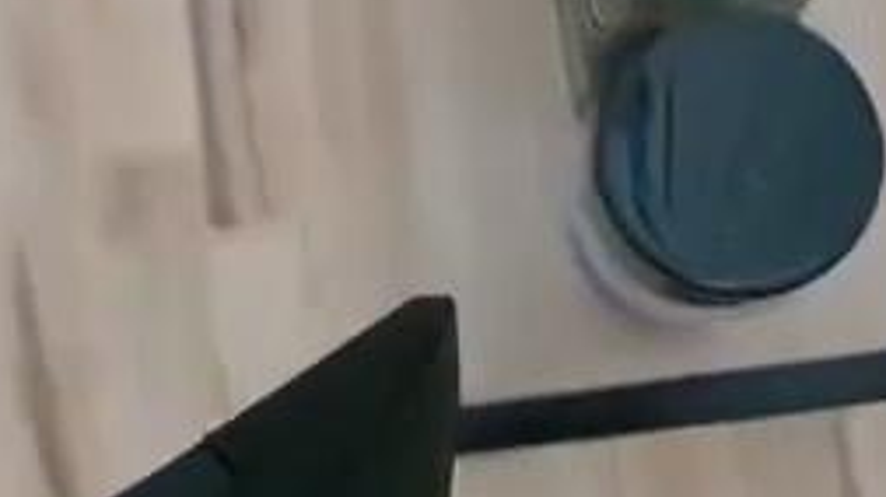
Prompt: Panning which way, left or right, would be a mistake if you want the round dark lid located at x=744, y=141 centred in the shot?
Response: left

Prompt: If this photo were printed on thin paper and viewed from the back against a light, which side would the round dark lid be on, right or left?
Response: left

